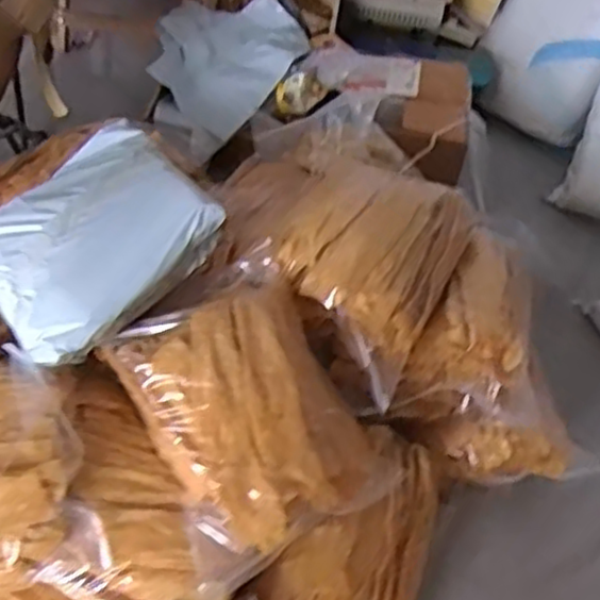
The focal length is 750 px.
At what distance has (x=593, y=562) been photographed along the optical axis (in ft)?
4.649

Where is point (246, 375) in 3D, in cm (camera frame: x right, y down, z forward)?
(-8.3, 11.6, 116.8)

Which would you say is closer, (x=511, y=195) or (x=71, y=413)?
(x=71, y=413)

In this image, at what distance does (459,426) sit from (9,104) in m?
1.163

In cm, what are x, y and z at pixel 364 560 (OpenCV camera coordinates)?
(10.5, 42.4, 122.7)

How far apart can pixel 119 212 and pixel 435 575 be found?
2.863 ft

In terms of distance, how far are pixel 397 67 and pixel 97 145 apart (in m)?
0.852

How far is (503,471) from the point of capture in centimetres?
136.7

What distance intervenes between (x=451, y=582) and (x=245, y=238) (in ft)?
2.446

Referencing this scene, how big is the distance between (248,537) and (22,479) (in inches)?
13.17

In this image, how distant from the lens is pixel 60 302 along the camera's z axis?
1.198 m

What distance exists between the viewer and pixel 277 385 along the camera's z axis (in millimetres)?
1162

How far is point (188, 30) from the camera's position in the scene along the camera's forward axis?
182.8 centimetres

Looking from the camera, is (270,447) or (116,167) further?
(116,167)

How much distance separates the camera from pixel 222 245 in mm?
1345

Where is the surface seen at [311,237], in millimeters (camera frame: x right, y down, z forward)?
(20, -109, 1312)

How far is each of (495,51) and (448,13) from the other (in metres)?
0.216

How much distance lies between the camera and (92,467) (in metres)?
1.146

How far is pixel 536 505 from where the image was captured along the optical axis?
1.494 metres

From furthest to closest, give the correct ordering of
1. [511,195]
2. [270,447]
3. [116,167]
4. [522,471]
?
[511,195] > [522,471] > [116,167] > [270,447]

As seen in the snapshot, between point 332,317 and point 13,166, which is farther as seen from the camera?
point 13,166

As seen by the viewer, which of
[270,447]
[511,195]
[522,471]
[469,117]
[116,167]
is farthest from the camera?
[511,195]

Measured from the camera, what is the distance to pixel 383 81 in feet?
6.151
